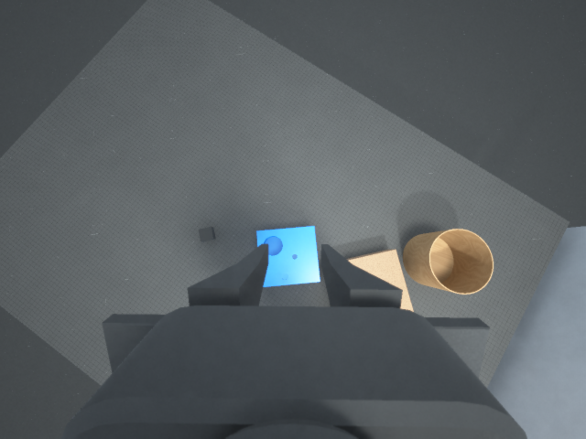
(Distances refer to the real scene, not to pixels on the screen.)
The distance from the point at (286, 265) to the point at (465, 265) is 358 millimetres.
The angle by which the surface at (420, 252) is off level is 89 deg.
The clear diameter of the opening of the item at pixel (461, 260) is 109 millimetres.
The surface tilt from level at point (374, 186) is 0 deg.
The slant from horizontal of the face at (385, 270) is 0 deg.
